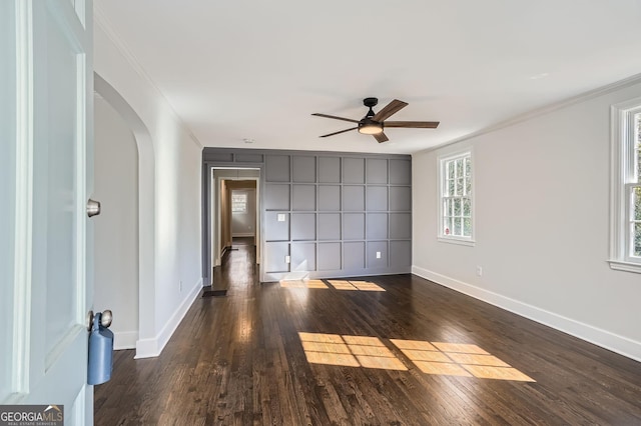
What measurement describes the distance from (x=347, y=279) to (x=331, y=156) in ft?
7.50

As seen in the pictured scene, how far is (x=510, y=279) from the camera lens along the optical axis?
13.2 feet

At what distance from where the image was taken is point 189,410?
81.0 inches

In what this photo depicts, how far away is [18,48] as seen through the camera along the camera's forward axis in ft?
1.79

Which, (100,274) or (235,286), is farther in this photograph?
(235,286)

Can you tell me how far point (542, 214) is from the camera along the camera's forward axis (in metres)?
3.59

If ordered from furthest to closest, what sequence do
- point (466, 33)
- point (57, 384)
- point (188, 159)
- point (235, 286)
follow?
point (235, 286) → point (188, 159) → point (466, 33) → point (57, 384)

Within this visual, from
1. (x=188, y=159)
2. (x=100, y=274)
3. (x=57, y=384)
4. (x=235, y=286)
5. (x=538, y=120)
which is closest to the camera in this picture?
(x=57, y=384)

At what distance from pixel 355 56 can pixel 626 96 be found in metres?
2.45

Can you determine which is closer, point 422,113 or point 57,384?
point 57,384

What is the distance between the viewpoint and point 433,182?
224 inches

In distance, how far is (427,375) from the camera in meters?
2.48

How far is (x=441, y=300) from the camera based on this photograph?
177 inches

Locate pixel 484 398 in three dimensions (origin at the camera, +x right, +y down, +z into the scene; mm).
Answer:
(1103, 1251, 2182)

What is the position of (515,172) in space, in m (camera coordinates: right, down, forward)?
(2.37, -0.49, 3.93)

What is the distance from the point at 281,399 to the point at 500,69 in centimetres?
293

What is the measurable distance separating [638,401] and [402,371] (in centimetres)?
151

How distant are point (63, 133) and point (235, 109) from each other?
9.53 ft

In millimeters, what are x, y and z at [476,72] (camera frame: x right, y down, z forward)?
(1246, -1126, 2592)

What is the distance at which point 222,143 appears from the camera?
526 centimetres

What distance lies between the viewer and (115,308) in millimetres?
2955

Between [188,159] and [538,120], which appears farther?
[188,159]

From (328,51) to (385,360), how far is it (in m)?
2.46
